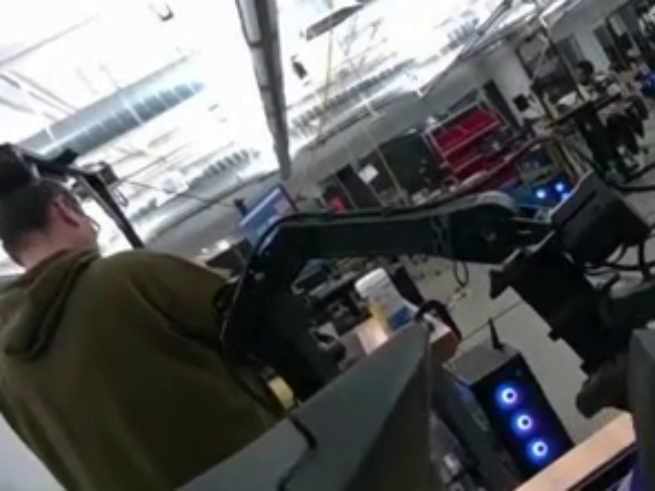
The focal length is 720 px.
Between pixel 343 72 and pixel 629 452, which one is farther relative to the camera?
pixel 343 72

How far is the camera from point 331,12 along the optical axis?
16.064 feet

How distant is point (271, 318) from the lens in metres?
0.72

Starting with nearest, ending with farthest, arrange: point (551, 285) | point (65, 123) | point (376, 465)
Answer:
point (376, 465) → point (551, 285) → point (65, 123)

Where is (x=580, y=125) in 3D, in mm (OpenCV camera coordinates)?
(1845, -880, 5029)

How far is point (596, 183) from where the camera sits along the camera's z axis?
0.62 meters

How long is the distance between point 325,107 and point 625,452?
14.726 feet

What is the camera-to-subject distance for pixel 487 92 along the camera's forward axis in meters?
5.05

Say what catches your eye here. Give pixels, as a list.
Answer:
- olive hoodie [96,376]

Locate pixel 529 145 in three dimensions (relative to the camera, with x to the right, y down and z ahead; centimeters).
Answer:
(145.5, -72.2, 502.8)

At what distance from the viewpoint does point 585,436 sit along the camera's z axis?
266.1 cm

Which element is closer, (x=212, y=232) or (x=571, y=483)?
(x=571, y=483)

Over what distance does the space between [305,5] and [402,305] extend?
3164mm

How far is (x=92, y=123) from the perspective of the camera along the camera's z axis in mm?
4870

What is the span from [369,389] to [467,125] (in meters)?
5.18

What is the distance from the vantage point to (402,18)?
500.8 centimetres

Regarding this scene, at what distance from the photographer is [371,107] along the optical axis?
5.12 m

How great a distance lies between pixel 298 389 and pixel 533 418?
2037 millimetres
